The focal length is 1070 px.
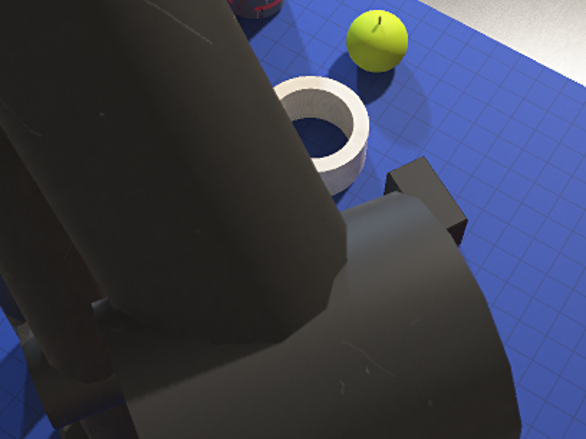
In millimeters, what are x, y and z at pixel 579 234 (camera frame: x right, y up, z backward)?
(262, -14, -965)

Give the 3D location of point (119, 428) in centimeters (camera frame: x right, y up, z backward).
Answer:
(-12.5, -15.1, -78.3)

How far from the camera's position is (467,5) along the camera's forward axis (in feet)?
6.689

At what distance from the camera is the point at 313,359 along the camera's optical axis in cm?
22.5

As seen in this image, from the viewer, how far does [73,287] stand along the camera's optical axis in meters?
0.580

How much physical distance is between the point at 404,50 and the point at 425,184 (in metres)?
0.158

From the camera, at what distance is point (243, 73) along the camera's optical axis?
22.6 centimetres

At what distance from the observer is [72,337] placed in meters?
0.629

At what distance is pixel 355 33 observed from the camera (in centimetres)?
101.4

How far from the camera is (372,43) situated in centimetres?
100.5

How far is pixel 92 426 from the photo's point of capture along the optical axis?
0.781 m

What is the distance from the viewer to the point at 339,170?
0.947m

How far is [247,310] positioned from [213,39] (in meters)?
0.057

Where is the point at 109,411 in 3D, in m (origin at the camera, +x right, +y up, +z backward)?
(-0.126, -0.133, -0.747)
